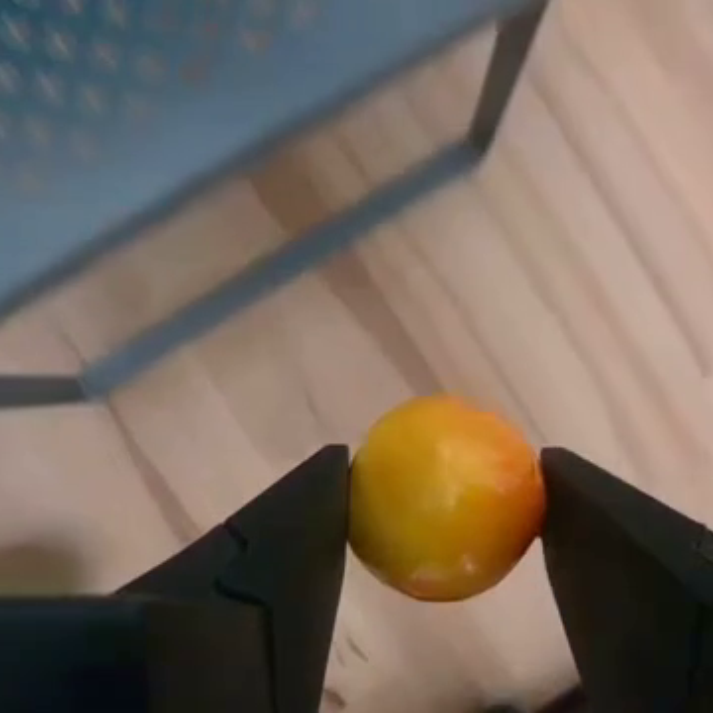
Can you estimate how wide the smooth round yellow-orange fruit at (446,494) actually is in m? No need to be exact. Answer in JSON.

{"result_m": 0.03}

